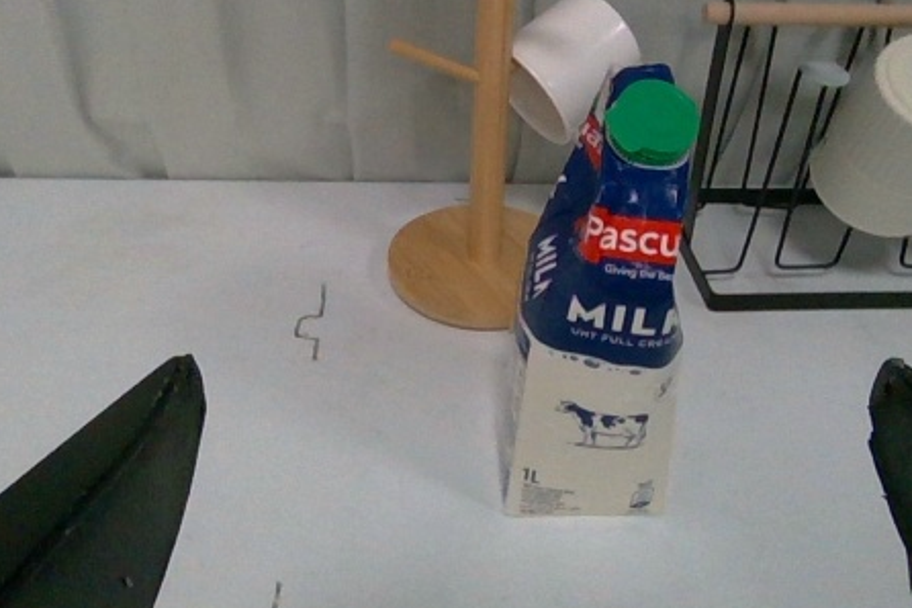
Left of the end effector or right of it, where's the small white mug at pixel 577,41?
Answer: Right
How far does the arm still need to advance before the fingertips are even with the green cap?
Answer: Around 183 millimetres
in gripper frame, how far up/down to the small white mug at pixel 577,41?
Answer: 90 millimetres down
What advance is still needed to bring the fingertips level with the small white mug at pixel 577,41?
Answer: Around 372 millimetres
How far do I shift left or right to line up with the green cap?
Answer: 64 millimetres right
